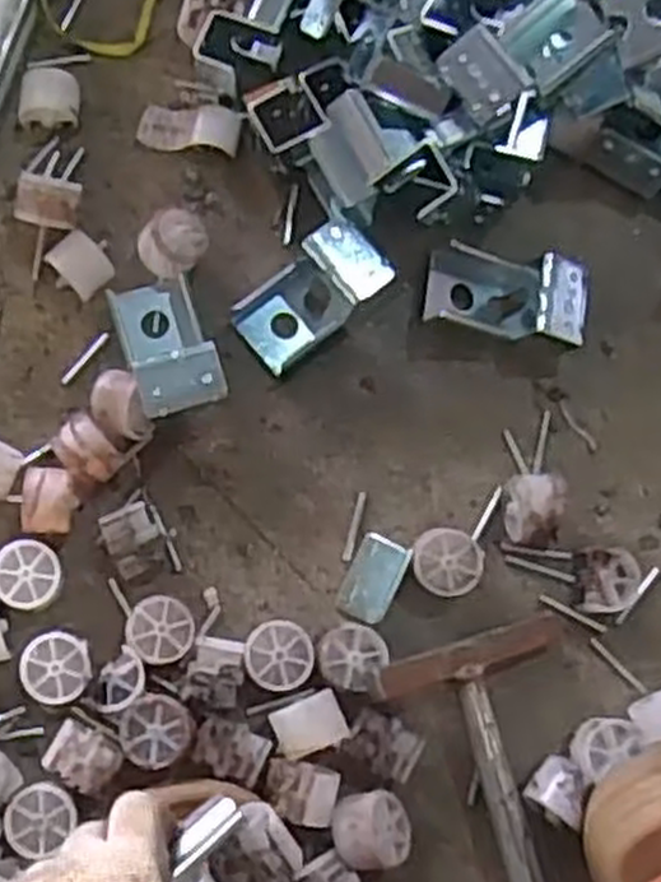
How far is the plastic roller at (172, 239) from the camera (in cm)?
56.6
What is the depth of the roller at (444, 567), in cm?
53.1
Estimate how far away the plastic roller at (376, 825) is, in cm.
49.4
